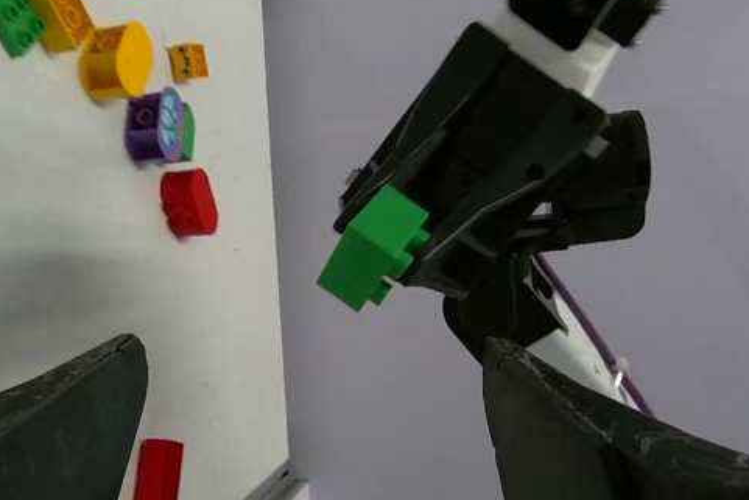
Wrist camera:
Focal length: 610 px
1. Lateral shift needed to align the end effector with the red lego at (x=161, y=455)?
left 13.3 centimetres
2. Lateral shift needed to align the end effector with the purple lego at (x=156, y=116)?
left 14.1 centimetres
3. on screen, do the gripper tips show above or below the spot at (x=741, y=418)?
above
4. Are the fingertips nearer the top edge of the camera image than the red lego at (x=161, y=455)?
yes
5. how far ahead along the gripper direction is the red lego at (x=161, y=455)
around 11.7 centimetres
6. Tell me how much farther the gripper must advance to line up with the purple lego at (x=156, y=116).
around 33.4 centimetres
